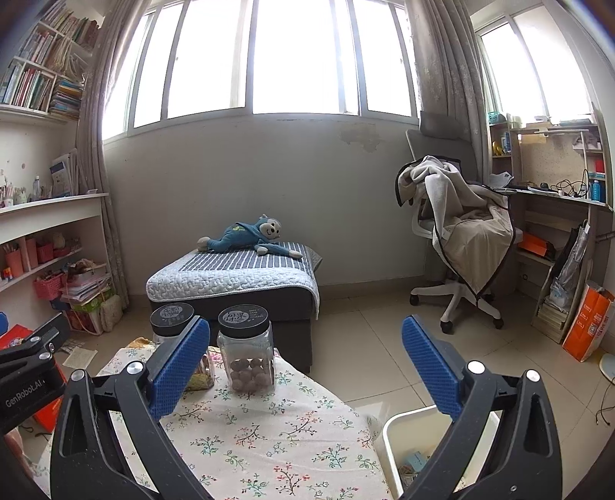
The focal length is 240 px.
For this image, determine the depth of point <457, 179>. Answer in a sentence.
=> Along the camera's viewing axis, point <457, 179> is 86.8 centimeters out.
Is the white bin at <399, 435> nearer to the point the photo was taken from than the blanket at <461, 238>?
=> yep
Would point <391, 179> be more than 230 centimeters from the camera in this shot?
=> nope
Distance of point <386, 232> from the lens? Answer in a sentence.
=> Point <386, 232> sits 135.2 centimeters from the camera.
